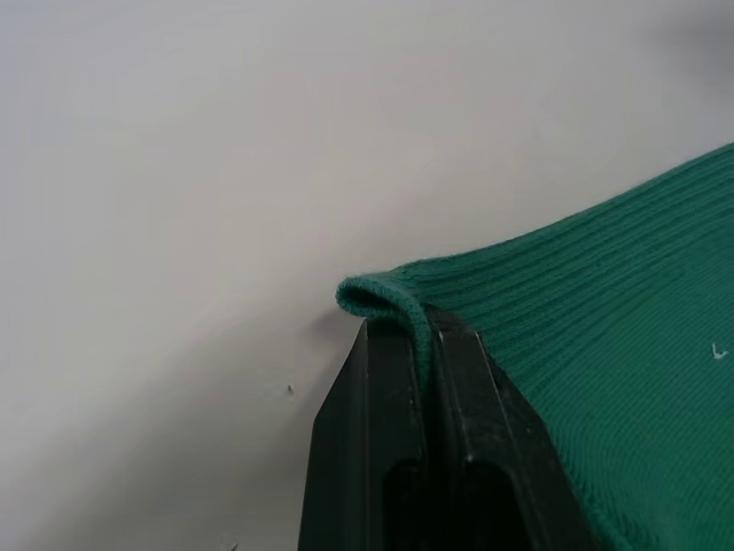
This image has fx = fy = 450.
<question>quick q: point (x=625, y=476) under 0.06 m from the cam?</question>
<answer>No</answer>
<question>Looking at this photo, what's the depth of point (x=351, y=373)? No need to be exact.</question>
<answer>0.07 m</answer>
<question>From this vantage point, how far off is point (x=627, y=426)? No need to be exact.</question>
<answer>0.10 m</answer>
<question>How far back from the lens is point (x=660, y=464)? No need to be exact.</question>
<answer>0.09 m</answer>
